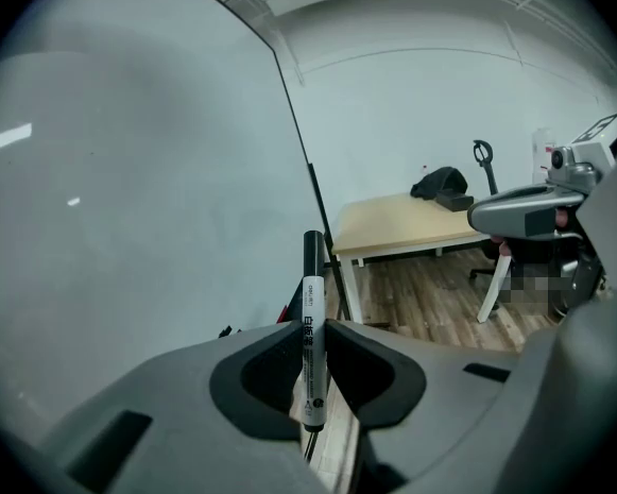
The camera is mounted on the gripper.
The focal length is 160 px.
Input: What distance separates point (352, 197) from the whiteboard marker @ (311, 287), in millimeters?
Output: 1643
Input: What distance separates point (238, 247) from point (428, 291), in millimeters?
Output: 1543
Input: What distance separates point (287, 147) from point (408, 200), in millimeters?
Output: 1096
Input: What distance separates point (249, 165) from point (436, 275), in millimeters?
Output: 1749
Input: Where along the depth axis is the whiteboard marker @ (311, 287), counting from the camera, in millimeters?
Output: 122
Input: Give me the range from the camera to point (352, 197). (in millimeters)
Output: 1601
